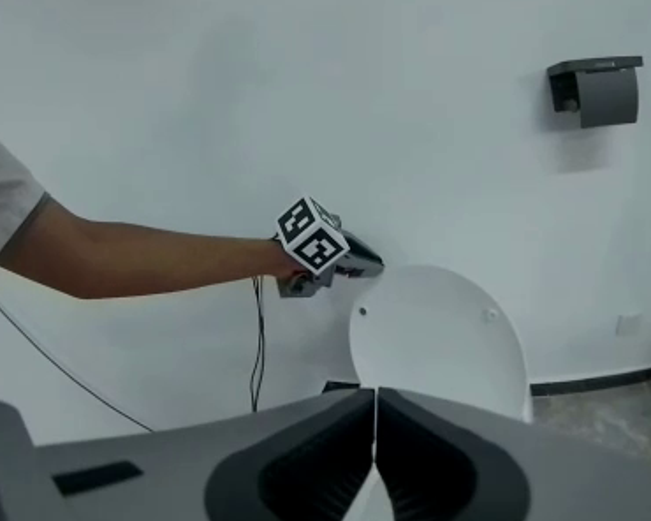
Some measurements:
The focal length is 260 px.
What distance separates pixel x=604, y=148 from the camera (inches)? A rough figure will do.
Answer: Approximately 14 in
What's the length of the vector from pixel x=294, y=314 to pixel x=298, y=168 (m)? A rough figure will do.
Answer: Approximately 0.59 m
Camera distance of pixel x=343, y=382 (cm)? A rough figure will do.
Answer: Approximately 120 cm
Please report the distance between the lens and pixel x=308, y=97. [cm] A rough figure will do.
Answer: Approximately 63 cm
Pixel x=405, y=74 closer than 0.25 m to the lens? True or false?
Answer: False
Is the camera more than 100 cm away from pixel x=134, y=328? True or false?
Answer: False
